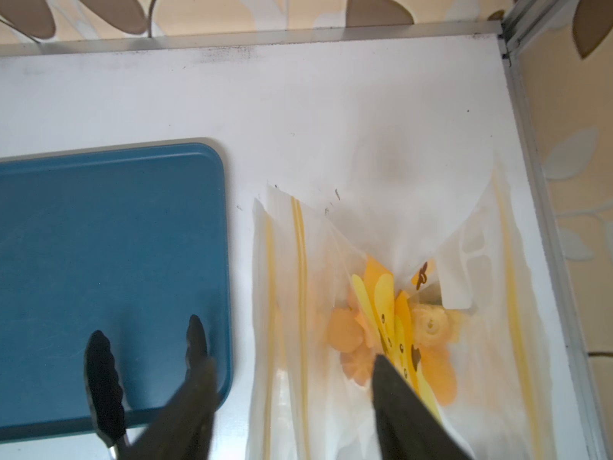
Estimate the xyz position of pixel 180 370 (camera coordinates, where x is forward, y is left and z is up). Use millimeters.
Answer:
(257, 130, -134)

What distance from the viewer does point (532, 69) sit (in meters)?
0.33

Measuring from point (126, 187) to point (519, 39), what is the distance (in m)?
0.52

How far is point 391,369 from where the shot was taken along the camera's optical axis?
89 mm

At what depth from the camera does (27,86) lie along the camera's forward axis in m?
0.31

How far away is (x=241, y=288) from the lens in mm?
279

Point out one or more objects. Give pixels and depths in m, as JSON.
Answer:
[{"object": "cookies", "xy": [345, 334], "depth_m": 0.267}, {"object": "tray", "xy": [55, 239], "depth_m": 0.272}]

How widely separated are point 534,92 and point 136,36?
0.52 metres

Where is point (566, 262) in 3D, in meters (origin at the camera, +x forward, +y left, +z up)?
(0.315, -0.295, -0.034)

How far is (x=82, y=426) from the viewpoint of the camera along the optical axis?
242 millimetres

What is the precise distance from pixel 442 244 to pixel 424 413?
25.6 centimetres

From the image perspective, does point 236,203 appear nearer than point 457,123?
Yes

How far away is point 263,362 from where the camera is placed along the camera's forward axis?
26.7 cm

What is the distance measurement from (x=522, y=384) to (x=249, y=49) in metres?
0.48

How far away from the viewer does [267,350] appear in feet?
0.88

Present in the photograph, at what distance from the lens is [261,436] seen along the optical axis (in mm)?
255

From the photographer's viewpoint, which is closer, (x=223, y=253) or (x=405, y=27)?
(x=223, y=253)
